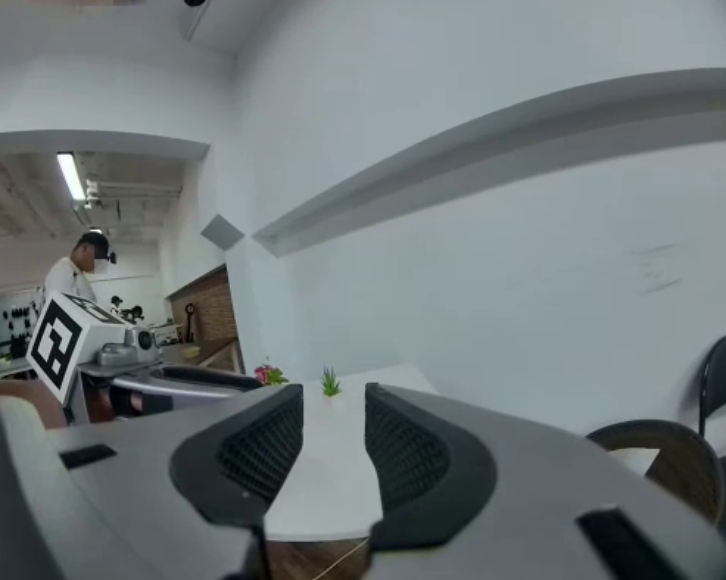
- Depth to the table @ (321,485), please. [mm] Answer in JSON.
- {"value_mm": 346}
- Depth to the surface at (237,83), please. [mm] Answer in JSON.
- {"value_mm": 1124}
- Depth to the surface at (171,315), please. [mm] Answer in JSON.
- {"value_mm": 3957}
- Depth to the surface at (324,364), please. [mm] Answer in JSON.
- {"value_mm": 1149}
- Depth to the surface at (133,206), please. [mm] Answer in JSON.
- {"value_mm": 2565}
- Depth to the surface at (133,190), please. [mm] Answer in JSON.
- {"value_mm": 1976}
